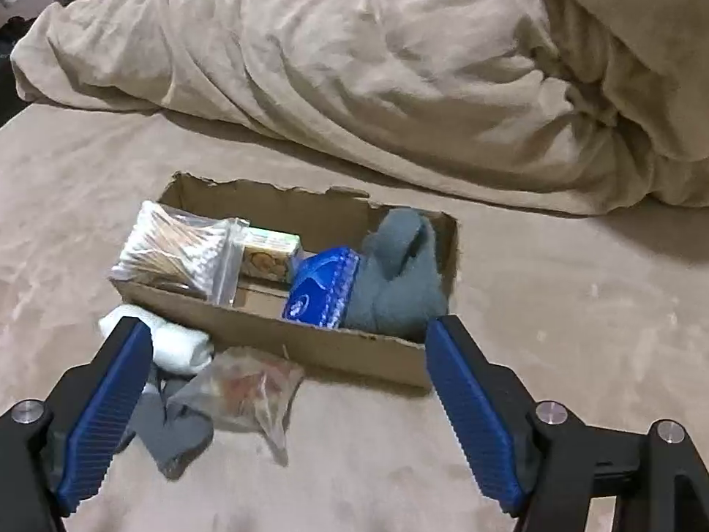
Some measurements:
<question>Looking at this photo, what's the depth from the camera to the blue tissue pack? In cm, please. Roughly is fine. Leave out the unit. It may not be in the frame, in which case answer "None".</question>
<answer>32</answer>
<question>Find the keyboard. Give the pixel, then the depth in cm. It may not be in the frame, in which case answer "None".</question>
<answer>None</answer>
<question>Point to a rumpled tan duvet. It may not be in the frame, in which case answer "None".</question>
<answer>(428, 44)</answer>
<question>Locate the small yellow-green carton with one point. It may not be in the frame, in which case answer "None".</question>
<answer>(271, 252)</answer>
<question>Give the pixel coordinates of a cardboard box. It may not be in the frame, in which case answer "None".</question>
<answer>(267, 333)</answer>
